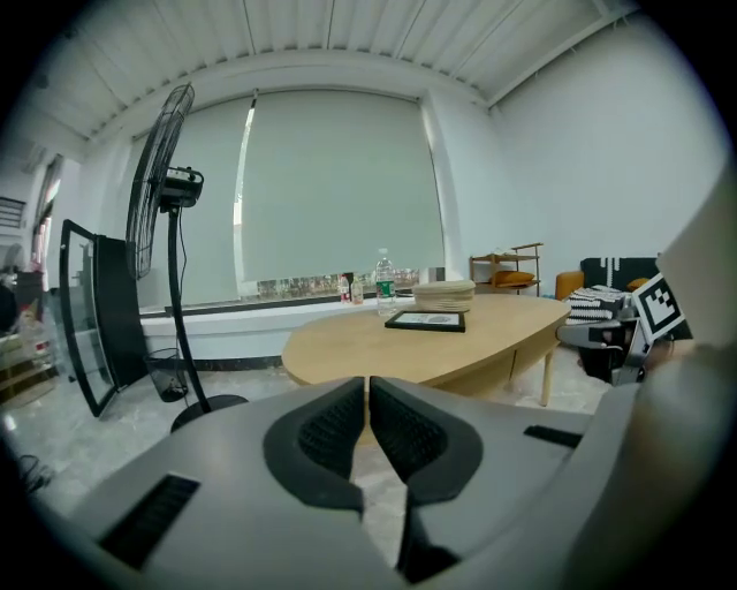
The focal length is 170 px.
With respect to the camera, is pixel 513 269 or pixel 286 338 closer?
pixel 286 338

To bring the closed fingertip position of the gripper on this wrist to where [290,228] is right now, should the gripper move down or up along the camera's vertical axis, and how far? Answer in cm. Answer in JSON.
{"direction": "up", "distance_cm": 55.0}

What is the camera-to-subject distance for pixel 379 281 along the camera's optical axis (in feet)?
1.951

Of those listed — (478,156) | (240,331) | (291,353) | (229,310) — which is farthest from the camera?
(478,156)

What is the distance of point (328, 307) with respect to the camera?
1307 millimetres

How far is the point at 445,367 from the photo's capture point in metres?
0.253

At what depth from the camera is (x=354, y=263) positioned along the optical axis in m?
1.447

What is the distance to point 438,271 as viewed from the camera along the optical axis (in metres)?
1.787

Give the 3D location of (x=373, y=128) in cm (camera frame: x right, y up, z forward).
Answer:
(5.3, 163.1, 138.8)

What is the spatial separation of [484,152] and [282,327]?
8.898 ft

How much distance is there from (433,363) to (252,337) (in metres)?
1.267

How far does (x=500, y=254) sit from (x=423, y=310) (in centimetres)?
116.9

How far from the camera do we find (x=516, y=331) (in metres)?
0.334

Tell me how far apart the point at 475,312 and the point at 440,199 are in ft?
5.024

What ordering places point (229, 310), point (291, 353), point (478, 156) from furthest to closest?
point (478, 156), point (229, 310), point (291, 353)

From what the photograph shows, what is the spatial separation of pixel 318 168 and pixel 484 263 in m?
1.758

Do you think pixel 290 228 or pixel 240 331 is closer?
pixel 240 331

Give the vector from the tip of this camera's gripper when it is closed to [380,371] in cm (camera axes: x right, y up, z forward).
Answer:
(1.1, -7.6, 15.3)

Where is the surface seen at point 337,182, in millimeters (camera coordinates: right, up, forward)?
(-262, 929, 1357)

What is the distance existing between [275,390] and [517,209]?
2996 mm

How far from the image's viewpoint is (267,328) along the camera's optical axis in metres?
1.113

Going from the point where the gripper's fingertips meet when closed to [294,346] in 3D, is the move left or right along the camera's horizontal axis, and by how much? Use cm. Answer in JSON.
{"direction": "left", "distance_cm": 18.4}

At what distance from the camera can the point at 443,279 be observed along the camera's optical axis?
1759mm

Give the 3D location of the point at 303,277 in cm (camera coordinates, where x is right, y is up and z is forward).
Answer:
(-52.0, 10.7, 135.1)

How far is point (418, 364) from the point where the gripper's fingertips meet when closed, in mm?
193

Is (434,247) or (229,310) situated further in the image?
(434,247)

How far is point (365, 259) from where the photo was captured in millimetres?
1471
